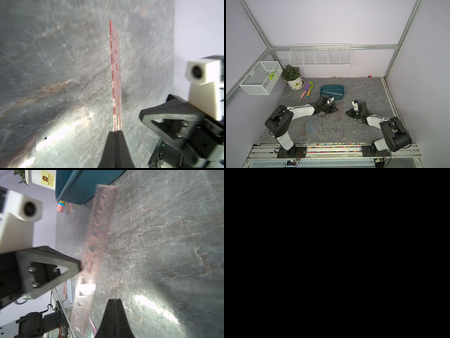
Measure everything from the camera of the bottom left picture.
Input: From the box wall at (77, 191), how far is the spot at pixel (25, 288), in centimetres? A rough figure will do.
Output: 18 centimetres
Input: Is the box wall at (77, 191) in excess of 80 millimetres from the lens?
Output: yes
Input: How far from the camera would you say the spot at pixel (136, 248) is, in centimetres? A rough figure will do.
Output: 13 centimetres
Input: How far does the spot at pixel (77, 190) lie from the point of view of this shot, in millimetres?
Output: 186 millimetres
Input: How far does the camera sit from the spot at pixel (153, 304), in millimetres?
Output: 111 millimetres
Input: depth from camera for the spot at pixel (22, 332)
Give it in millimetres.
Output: 336 millimetres
